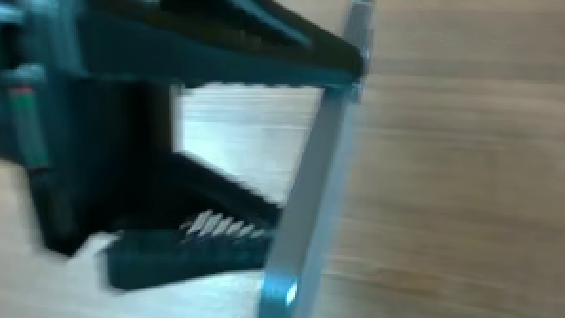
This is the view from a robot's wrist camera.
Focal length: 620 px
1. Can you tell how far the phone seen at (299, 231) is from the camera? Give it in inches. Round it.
Depth: 5 in.
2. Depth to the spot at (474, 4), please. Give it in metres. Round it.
It's about 0.46 m away.
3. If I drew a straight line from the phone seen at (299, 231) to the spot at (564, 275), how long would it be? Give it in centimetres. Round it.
About 32 cm, straight-line.
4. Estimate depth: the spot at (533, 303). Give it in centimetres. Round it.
The camera is 39 cm from the spot at (533, 303).
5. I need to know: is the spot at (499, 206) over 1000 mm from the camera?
nope
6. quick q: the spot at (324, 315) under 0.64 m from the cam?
yep
